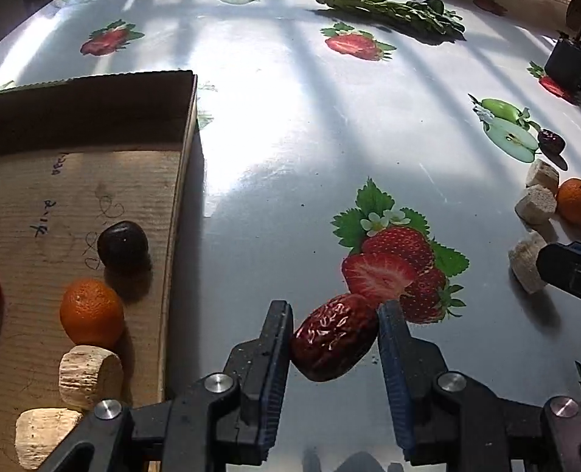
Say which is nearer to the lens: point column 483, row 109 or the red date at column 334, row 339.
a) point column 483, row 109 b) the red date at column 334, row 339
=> b
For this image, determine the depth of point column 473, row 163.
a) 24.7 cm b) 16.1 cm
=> a
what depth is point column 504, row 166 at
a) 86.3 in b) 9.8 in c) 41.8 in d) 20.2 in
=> b
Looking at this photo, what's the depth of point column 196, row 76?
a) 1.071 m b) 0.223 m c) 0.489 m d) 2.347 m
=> b
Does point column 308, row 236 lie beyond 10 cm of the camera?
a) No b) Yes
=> b
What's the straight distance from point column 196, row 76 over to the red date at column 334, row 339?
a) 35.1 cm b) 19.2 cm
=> b
